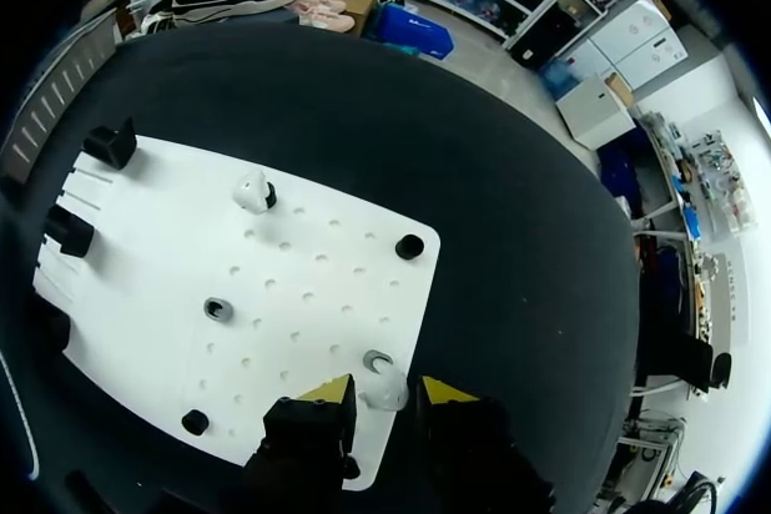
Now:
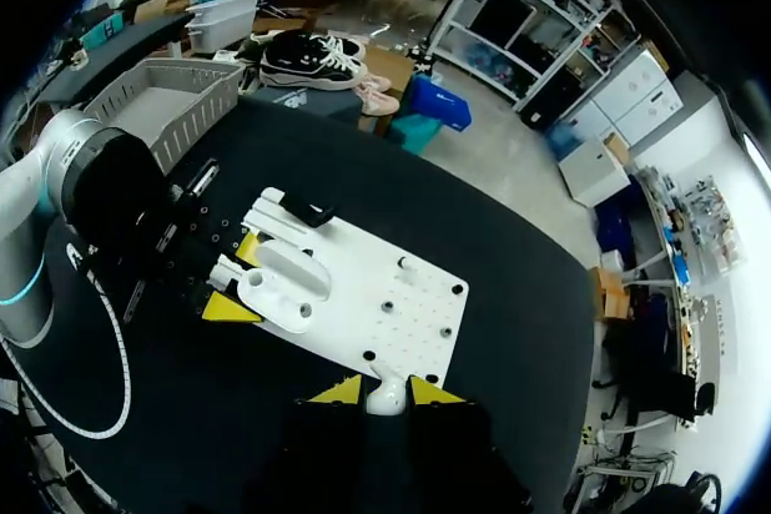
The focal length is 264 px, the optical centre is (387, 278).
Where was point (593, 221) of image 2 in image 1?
[596, 164]
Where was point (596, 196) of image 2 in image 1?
[599, 138]
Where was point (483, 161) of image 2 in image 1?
hidden
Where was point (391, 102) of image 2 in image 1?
[343, 20]
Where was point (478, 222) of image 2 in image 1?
[457, 116]
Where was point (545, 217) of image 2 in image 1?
hidden
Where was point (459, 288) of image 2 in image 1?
[415, 244]
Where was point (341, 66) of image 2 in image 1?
out of view
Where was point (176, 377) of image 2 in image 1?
out of view
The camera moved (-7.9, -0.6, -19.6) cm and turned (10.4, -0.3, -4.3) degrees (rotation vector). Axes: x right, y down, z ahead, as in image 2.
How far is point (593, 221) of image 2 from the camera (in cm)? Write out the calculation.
In image 1: (596, 164)
Lens distortion: too large to triangulate
Estimated depth ≈ 209.9 cm
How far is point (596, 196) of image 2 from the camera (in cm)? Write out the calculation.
In image 1: (599, 138)
Lens distortion: too large to triangulate
Estimated depth ≈ 188.2 cm
